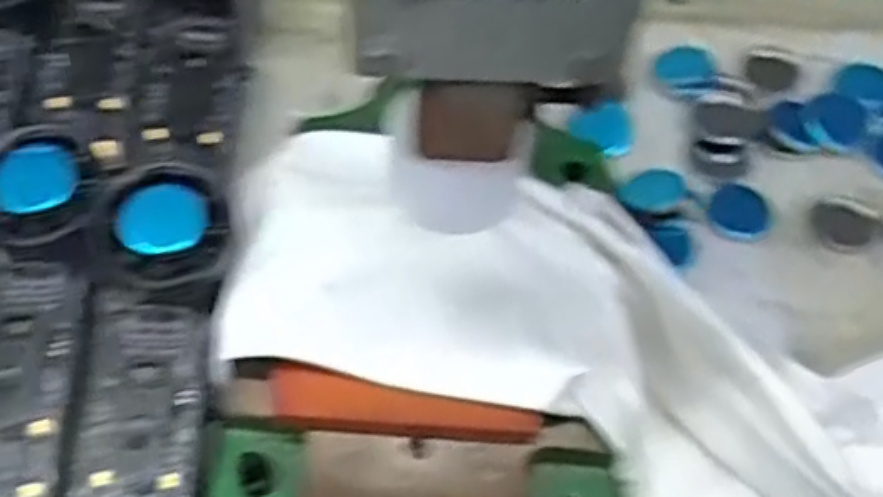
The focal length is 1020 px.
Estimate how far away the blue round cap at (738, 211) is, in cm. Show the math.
Edge pixels: (706, 212), (771, 212)
True span ≈ 3.0 cm
Span in pixels = 771 − 706 = 65 px
Depth = focal length × true span / span in pixels = 1020 × 3.0 / 65 = 47.1 cm
